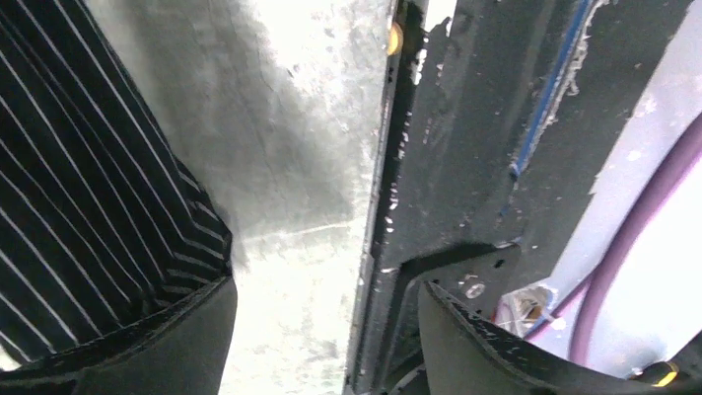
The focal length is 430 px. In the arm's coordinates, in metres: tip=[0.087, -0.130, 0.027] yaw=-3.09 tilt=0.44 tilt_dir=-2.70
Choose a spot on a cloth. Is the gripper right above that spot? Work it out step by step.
Cloth: pixel (79, 236)
Where the gripper would land: (302, 244)
Error right in the image: about -0.066 m
Error up in the image: about 0.035 m
Image right, in the arm's axes = (cos(yaw), sin(yaw)) = (cos(-3.09), sin(-3.09)) = (-0.999, -0.052)
Image up, in the arm's axes = (-sin(yaw), cos(yaw)) = (0.052, -0.999)
Move = error right * image right + error up * image up = -0.066 * (-0.999, -0.052) + 0.035 * (0.052, -0.999) = (0.068, -0.032) m
New position = tip + move = (0.087, -0.130) + (0.068, -0.032) = (0.155, -0.162) m
Distance to move = sqrt(0.068^2 + (-0.032)^2) = 0.075 m
Lined up (within 0.02 m)? 0.075 >= 0.02, so no
